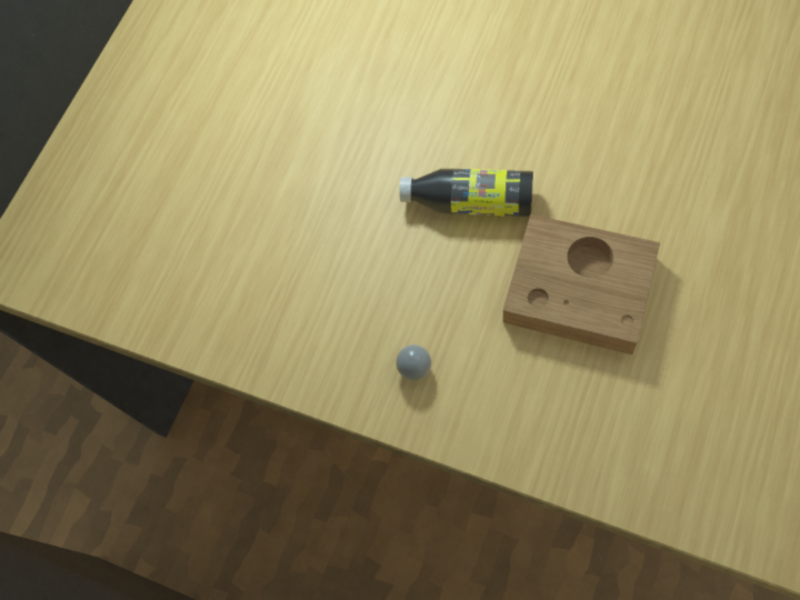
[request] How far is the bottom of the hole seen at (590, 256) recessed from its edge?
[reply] ~25 millimetres
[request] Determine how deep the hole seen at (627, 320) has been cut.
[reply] ~3 millimetres
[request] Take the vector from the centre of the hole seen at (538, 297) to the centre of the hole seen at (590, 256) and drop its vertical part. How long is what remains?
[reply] ~76 millimetres
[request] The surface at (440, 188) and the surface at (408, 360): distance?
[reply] ~209 millimetres
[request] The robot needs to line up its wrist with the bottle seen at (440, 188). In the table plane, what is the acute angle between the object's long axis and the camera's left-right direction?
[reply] ~6 degrees
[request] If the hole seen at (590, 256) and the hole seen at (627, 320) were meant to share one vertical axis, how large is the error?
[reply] ~84 millimetres
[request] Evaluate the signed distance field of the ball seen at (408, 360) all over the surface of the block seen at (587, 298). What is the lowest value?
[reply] ~93 millimetres
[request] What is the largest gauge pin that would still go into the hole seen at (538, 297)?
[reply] ~23 millimetres
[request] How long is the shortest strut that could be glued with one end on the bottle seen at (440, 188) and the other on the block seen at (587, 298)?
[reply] ~5 millimetres
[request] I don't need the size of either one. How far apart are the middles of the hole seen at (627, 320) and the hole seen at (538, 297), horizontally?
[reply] ~98 millimetres
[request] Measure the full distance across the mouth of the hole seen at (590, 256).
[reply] ~51 millimetres
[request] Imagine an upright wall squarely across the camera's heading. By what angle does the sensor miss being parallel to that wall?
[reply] ~66 degrees
